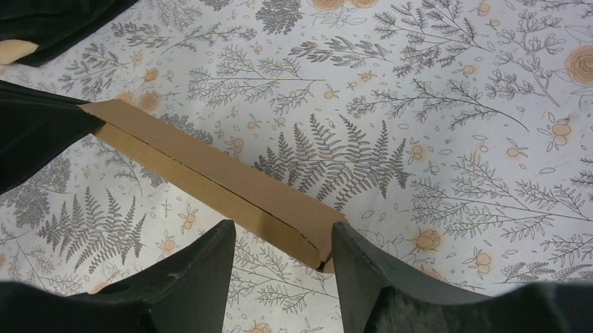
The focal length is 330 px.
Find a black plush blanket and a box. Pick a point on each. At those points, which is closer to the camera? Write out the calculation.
Black plush blanket: at (28, 30), depth ≈ 45.9 cm
Box: at (275, 211), depth ≈ 18.4 cm
Compare the depths: 18.4 < 45.9
Closer: box
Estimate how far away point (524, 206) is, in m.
0.27
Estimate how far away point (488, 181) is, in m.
0.29
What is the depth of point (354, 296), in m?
0.10
